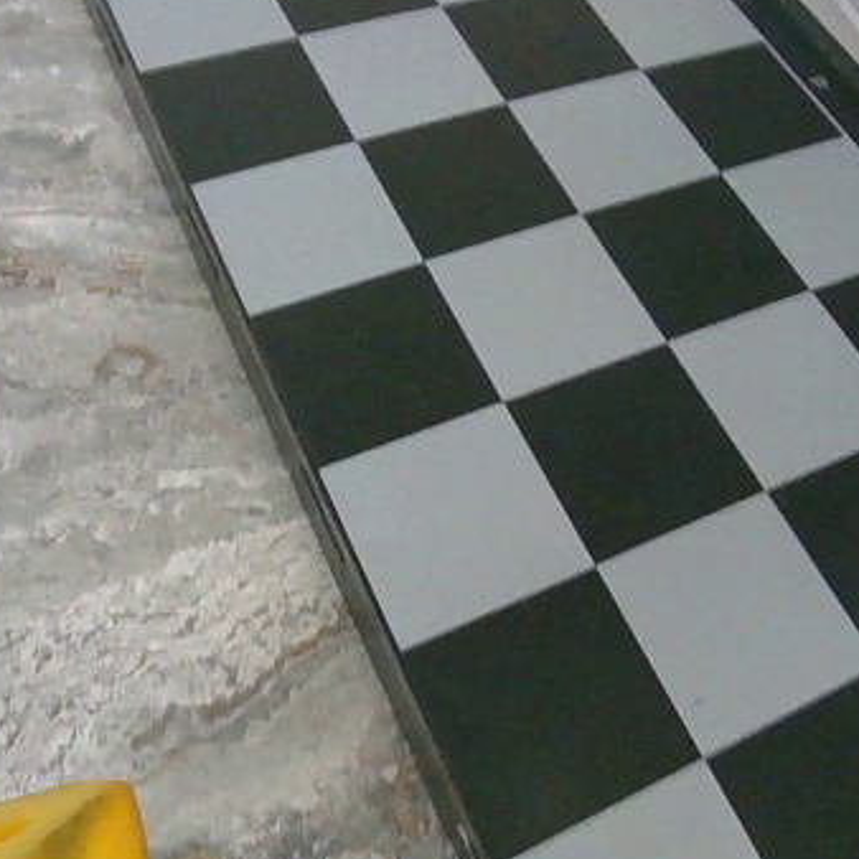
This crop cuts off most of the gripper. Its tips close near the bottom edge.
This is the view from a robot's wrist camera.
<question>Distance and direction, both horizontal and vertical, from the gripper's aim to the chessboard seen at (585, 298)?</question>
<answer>right 1.0 cm / up 0.9 cm</answer>
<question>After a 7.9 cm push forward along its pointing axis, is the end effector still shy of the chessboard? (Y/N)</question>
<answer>Y</answer>
